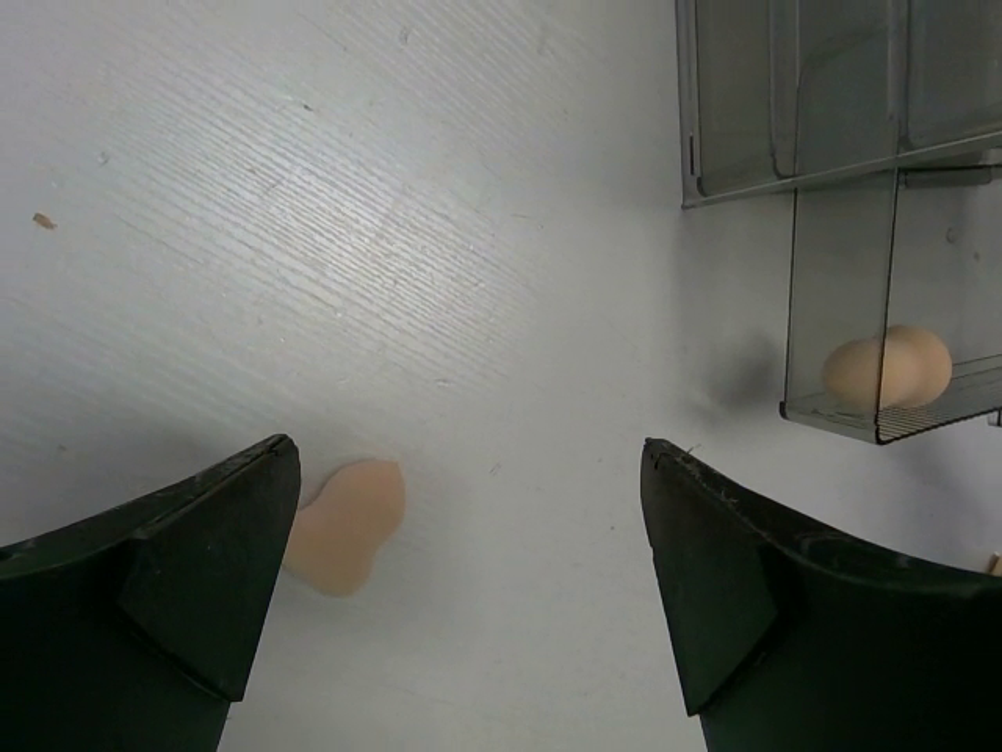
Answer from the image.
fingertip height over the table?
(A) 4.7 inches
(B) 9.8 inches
A
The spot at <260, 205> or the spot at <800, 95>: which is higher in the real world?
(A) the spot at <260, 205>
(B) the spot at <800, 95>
B
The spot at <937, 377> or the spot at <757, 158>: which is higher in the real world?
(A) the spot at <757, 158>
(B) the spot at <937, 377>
B
